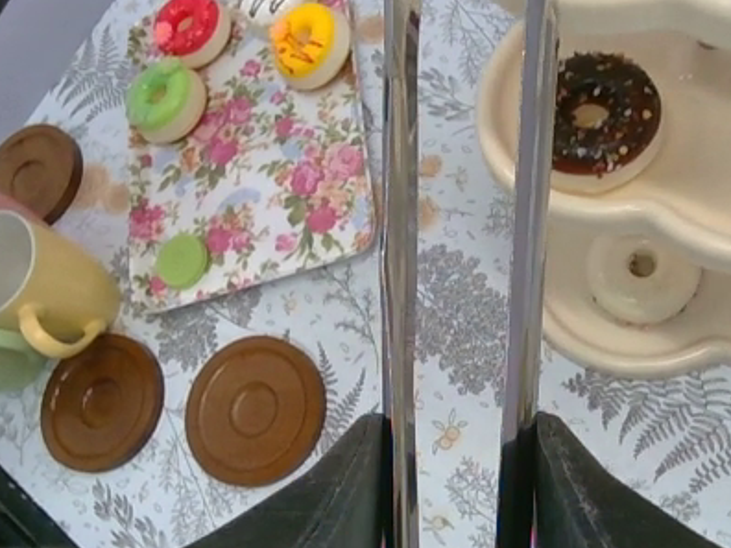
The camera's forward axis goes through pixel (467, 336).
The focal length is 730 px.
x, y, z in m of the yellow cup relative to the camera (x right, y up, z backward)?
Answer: (-0.330, 0.046, -0.523)
